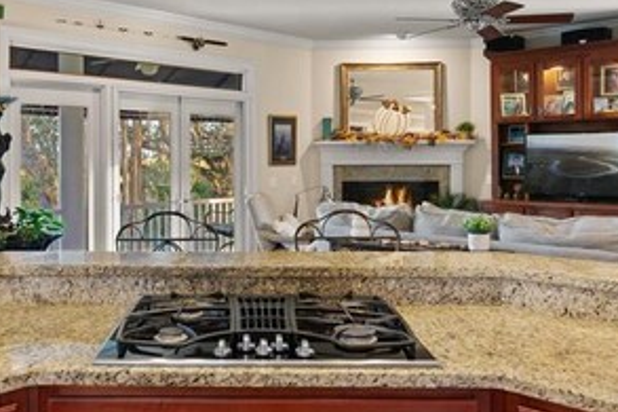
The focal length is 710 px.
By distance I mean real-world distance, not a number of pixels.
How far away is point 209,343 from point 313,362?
0.27 metres

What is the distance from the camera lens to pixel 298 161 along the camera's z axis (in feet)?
26.2

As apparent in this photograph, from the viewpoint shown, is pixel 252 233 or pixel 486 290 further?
pixel 252 233

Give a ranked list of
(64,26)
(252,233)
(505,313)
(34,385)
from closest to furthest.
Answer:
1. (34,385)
2. (505,313)
3. (64,26)
4. (252,233)

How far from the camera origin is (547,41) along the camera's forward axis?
25.4ft

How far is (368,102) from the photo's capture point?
823cm

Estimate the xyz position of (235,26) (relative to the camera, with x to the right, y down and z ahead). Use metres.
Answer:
(-0.75, -1.80, 6.99)

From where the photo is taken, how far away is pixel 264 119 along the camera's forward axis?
7585mm

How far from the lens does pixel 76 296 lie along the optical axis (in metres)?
2.28

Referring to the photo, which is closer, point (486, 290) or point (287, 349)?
point (287, 349)

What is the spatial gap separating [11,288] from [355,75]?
21.0ft

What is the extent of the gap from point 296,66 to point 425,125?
162 cm

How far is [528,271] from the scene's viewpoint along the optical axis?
2308 mm

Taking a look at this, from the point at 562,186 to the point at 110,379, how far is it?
6.67m

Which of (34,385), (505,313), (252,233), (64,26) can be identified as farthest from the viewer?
(252,233)

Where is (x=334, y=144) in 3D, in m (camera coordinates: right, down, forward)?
(0.26, -0.70, 8.08)

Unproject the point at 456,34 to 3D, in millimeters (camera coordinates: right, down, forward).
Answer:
(1554, -1841, 7760)

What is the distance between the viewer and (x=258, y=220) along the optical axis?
6.73 m

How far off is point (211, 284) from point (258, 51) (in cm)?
550

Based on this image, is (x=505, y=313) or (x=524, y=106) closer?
(x=505, y=313)

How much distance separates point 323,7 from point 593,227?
9.69ft

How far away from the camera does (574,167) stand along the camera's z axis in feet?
24.3

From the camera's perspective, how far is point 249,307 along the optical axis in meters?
2.03
